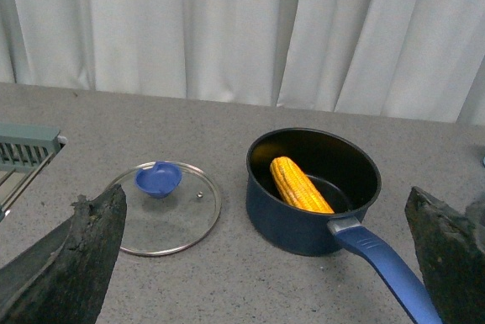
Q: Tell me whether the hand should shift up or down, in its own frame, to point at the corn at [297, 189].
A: down
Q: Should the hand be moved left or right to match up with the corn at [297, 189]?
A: right
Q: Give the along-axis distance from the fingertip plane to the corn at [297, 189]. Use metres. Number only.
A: 0.262
